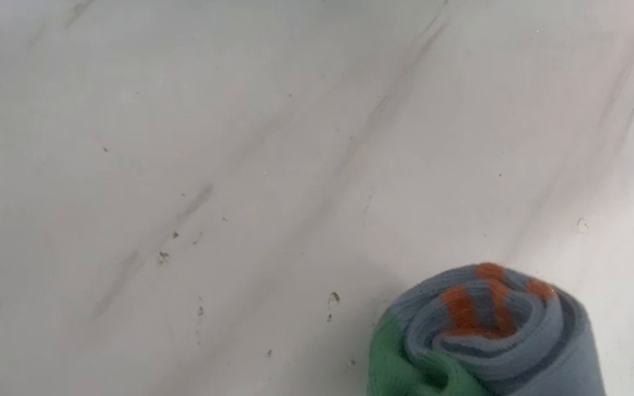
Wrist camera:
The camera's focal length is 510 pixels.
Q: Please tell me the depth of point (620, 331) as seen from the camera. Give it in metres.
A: About 0.280 metres.
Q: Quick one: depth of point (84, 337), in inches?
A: About 5.1 inches.
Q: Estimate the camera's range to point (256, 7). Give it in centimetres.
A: About 16.2 centimetres.
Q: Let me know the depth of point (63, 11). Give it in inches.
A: About 5.2 inches.
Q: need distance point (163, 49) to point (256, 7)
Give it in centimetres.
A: About 3.3 centimetres.
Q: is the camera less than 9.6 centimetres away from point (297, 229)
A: No.
